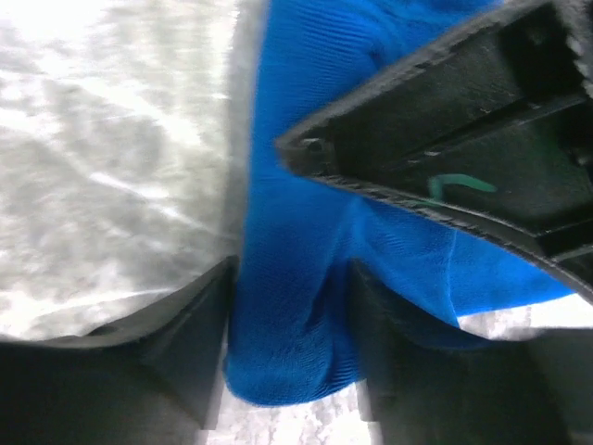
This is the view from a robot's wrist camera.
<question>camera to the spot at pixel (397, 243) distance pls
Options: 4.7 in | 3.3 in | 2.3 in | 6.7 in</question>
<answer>6.7 in</answer>
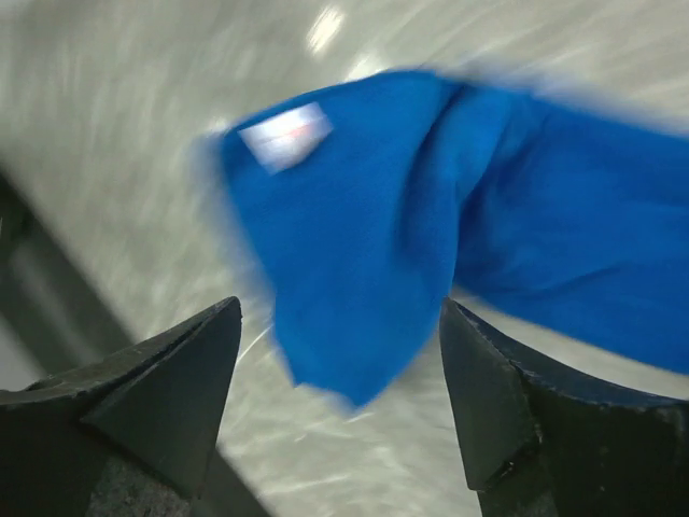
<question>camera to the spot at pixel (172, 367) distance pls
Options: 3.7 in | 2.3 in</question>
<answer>3.7 in</answer>
